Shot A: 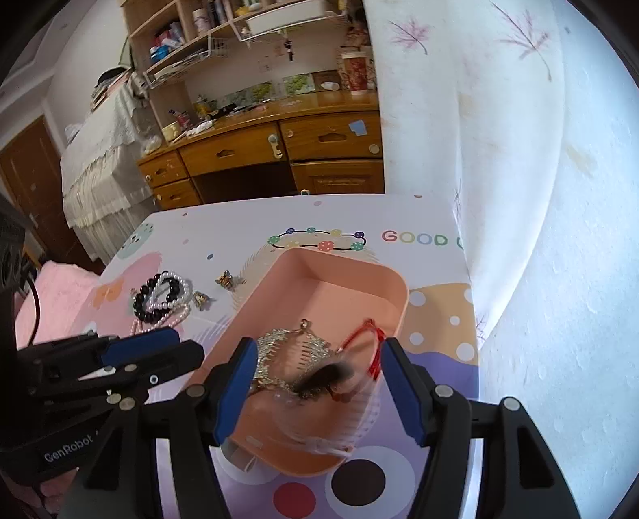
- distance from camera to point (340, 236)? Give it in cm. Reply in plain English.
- The camera is 31.6 cm from point (340, 236).
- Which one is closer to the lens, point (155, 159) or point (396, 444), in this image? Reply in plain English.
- Looks like point (396, 444).
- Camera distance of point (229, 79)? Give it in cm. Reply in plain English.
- That's 106.4 cm.
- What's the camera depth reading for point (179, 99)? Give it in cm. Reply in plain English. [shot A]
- 109.5 cm from the camera.
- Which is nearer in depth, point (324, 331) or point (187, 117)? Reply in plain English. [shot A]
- Should be point (324, 331).
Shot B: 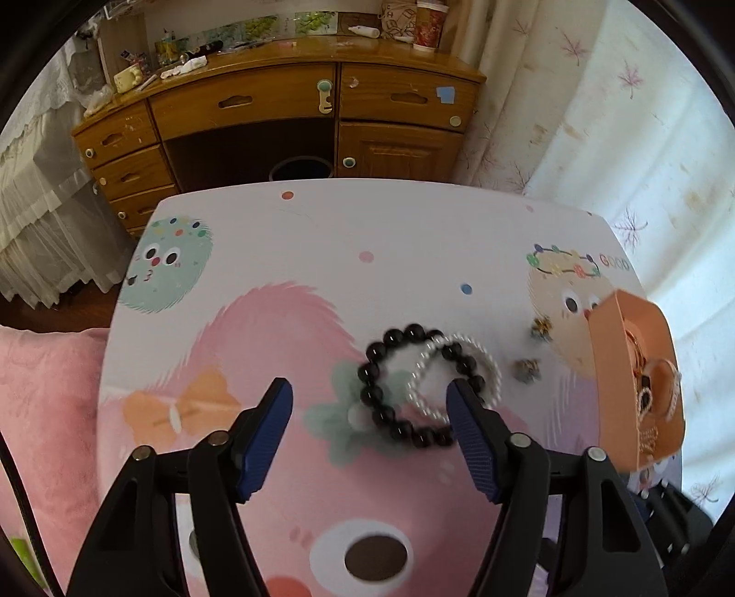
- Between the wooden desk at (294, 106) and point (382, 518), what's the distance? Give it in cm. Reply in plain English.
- I'd say 74.8 cm.
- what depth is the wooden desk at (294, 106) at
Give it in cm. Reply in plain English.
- Estimated at 52.4 cm.
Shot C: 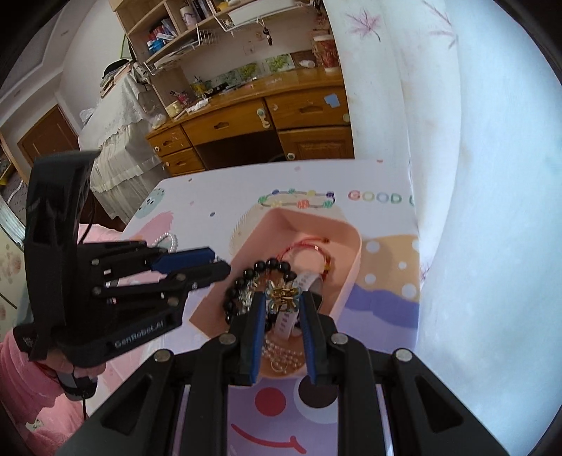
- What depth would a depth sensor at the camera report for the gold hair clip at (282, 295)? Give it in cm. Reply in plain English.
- It's about 12.1 cm away.
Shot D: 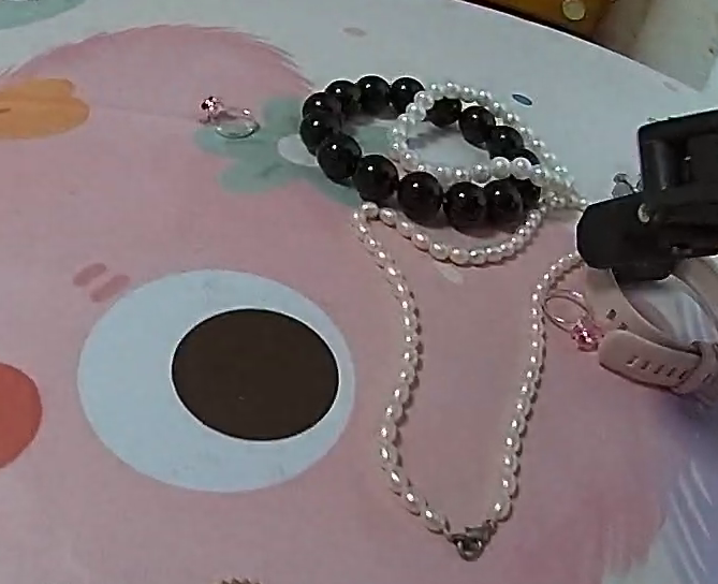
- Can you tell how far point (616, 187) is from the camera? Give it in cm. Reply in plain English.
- It's roughly 25.9 cm from the lens.
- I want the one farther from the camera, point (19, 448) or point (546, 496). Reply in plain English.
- I'd go with point (546, 496).
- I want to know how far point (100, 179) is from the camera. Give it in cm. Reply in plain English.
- Looks like 20.6 cm.
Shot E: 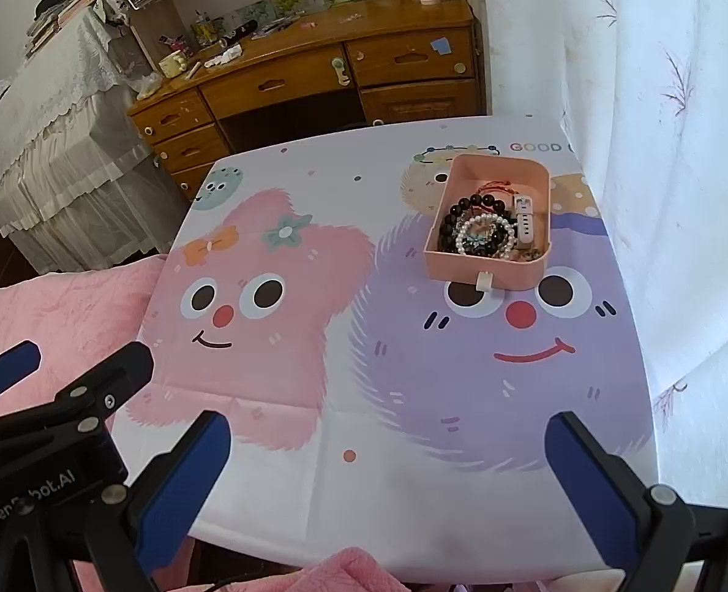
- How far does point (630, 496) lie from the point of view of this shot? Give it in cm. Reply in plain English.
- Approximately 5.8 cm.
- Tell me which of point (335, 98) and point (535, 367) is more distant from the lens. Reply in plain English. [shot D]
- The more distant is point (335, 98).
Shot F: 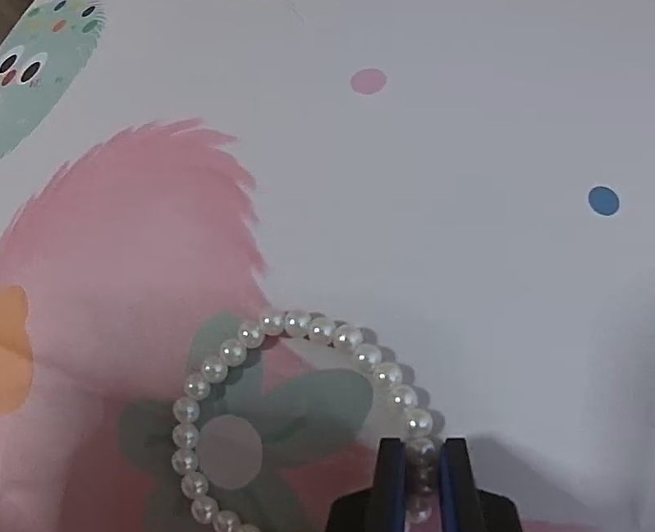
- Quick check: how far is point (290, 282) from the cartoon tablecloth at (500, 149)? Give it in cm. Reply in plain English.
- Around 7.9 cm.
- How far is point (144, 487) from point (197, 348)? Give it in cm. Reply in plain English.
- It's about 4.6 cm.
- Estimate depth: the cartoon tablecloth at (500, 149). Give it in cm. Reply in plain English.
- It's about 15.3 cm away.
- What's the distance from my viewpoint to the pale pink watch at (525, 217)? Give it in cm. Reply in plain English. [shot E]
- It's 37.2 cm away.
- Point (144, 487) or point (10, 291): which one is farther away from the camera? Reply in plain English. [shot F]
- point (10, 291)
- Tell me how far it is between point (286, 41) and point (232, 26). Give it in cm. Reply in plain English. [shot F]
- It's about 3.0 cm.
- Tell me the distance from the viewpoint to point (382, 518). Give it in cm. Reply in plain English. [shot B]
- Its depth is about 14.8 cm.
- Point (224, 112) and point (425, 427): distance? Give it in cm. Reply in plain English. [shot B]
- They're about 75.9 cm apart.
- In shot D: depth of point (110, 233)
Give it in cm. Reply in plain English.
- About 18.8 cm.
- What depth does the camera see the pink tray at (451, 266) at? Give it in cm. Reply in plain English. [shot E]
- The pink tray at (451, 266) sits about 39.2 cm away.
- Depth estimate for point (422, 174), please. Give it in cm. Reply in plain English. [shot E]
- Close to 52.5 cm.
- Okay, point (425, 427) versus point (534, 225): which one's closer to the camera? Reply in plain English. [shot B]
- It looks like point (425, 427) is nearer.
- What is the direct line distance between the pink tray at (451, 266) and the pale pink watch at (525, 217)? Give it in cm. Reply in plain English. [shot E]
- ~9.8 cm
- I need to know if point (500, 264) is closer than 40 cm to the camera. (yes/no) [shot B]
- Yes.
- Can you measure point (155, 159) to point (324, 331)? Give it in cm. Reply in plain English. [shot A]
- Somewhere around 117.8 cm.
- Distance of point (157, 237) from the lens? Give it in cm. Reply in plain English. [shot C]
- Depth: 40.4 cm.
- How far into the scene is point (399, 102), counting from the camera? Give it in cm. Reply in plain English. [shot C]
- 27.3 cm.
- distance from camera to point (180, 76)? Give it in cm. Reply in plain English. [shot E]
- 103.8 cm, roughly.
